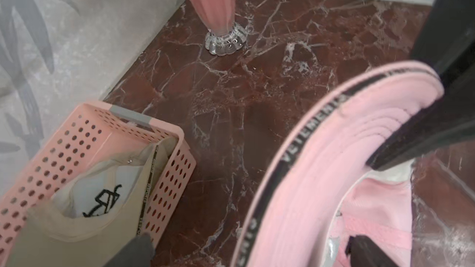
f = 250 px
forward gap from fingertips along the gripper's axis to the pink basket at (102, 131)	12.5 inches.
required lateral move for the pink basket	Left.
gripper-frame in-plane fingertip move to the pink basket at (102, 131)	Left: 10.4 inches, down: 5.7 inches.
